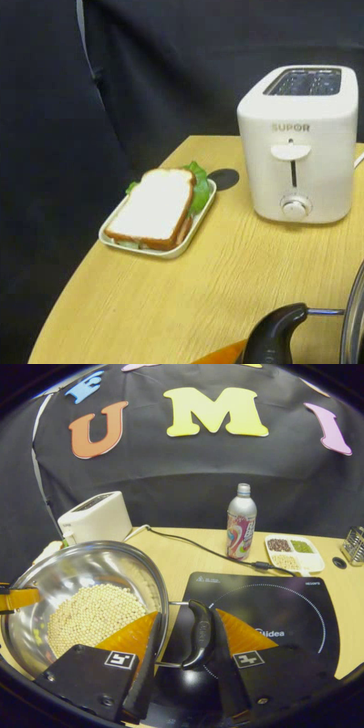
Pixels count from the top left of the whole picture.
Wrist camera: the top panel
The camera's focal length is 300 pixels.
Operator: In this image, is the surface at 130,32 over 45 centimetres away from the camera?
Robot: Yes
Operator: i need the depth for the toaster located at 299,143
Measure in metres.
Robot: 0.256 metres
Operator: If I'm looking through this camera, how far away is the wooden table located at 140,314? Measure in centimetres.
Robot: 29.1 centimetres
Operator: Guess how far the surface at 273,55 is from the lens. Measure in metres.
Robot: 0.501 metres
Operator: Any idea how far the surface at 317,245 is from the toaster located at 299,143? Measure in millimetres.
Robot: 132 millimetres
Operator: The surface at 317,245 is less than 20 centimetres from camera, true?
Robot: No
